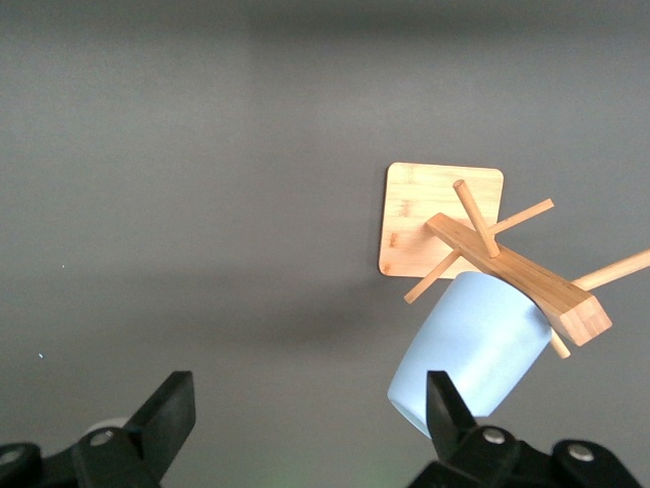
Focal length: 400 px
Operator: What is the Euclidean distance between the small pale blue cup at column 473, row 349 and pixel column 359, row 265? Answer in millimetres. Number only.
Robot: 327
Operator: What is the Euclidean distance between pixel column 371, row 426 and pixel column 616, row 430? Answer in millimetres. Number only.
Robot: 406
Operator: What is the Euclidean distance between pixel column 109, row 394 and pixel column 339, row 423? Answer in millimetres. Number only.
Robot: 368
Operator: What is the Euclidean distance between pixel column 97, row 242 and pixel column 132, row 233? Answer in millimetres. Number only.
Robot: 54
